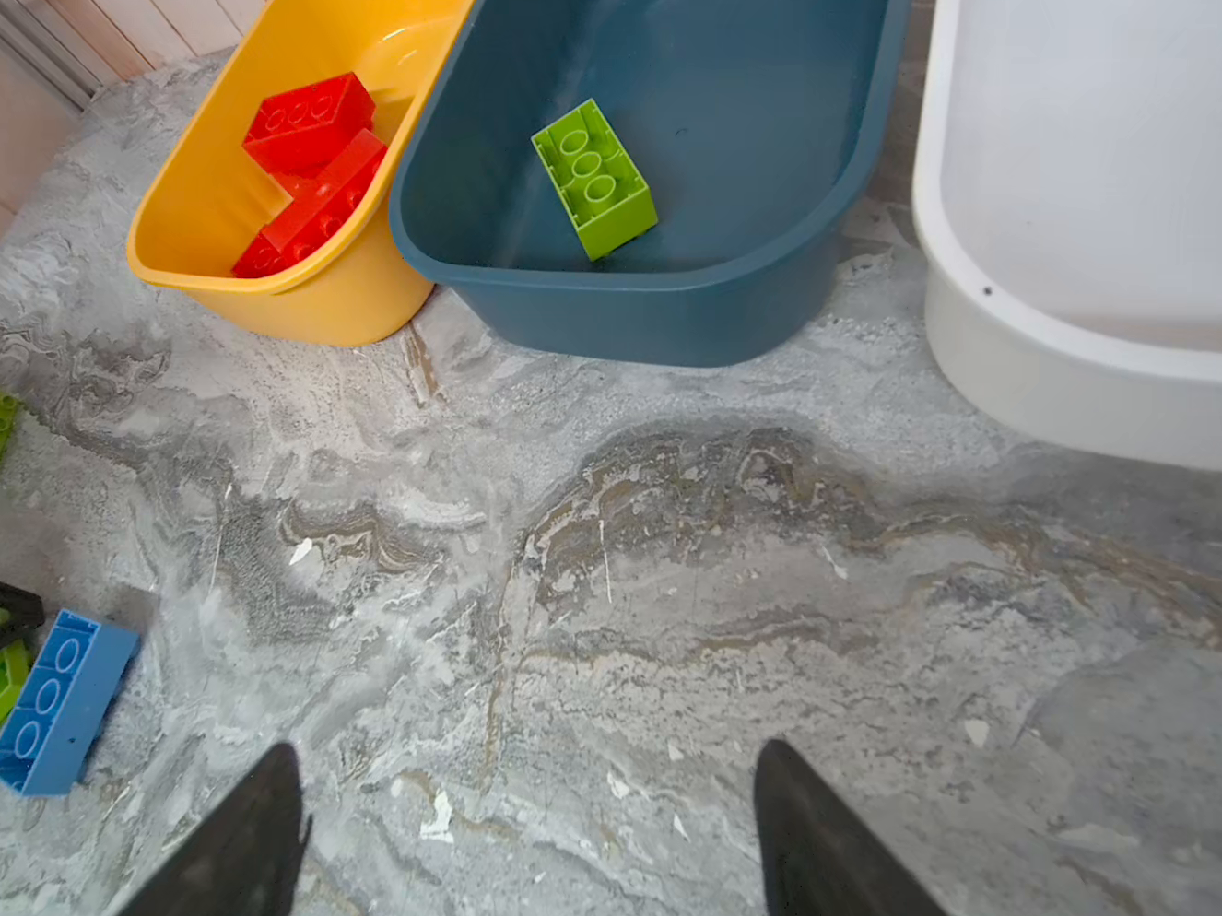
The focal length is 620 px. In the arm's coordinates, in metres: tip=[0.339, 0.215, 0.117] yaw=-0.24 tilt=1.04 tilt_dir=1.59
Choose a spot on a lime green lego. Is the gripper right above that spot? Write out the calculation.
Lime green lego: at (607, 197)
Where the gripper would land: (682, 793)
Gap right in the picture ≈ 0.000 m
Gap up in the picture ≈ 0.197 m
Picture right, in the arm's axes = (cos(yaw), sin(yaw)) = (cos(-0.24), sin(-0.24)) = (0.971, -0.238)
Picture up, in the arm's axes = (-sin(yaw), cos(yaw)) = (0.238, 0.971)
Move = gap right · picture right + gap up · picture up = 0.000 · (0.971, -0.238) + 0.197 · (0.238, 0.971) = (0.047, 0.191) m
Target = tip + move = (0.339, 0.215) + (0.047, 0.191) = (0.386, 0.406) m
Length of the move = √(0.047² + 0.191²) = 0.197 m
Lined up (within 0.02 m)? 0.197 ≥ 0.02, so no
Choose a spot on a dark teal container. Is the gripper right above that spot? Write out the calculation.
Dark teal container: at (711, 5)
Where the gripper would land: (682, 793)
Gap right in the picture ≈ 0.055 m
Gap up in the picture ≈ 0.322 m
Picture right, in the arm's axes = (cos(yaw), sin(yaw)) = (cos(-0.24), sin(-0.24)) = (0.971, -0.238)
Picture up, in the arm's axes = (-sin(yaw), cos(yaw)) = (0.238, 0.971)
Move = gap right · picture right + gap up · picture up = 0.055 · (0.971, -0.238) + 0.322 · (0.238, 0.971) = (0.130, 0.300) m
Target = tip + move = (0.339, 0.215) + (0.130, 0.300) = (0.469, 0.515) m
Length of the move = √(0.130² + 0.300²) = 0.327 m
Lined up (within 0.02 m)? 0.327 ≥ 0.02, so no
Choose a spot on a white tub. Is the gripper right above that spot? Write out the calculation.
White tub: at (1185, 174)
Where the gripper would land: (682, 793)
Gap right in the picture ≈ 0.177 m
Gap up in the picture ≈ 0.157 m
Picture right, in the arm's axes = (cos(yaw), sin(yaw)) = (cos(-0.24), sin(-0.24)) = (0.971, -0.238)
Picture up, in the arm's axes = (-sin(yaw), cos(yaw)) = (0.238, 0.971)
Move = gap right · picture right + gap up · picture up = 0.177 · (0.971, -0.238) + 0.157 · (0.238, 0.971) = (0.209, 0.110) m
Target = tip + move = (0.339, 0.215) + (0.209, 0.110) = (0.548, 0.325) m
Length of the move = √(0.209² + 0.110²) = 0.236 m
Lined up (within 0.02 m)? 0.236 ≥ 0.02, so no
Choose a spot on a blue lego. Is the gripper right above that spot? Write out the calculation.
Blue lego: at (85, 654)
Where the gripper would land: (682, 793)
Gap right in the picture ≈ -0.247 m
Gap up in the picture ≈ 0.049 m
Picture right, in the arm's axes = (cos(yaw), sin(yaw)) = (cos(-0.24), sin(-0.24)) = (0.971, -0.238)
Picture up, in the arm's axes = (-sin(yaw), cos(yaw)) = (0.238, 0.971)
Move = gap right · picture right + gap up · picture up = -0.247 · (0.971, -0.238) + 0.049 · (0.238, 0.971) = (-0.228, 0.106) m
Target = tip + move = (0.339, 0.215) + (-0.228, 0.106) = (0.111, 0.321) m
Length of the move = √((-0.228)² + 0.106²) = 0.251 m
Lined up (within 0.02 m)? 0.251 ≥ 0.02, so no
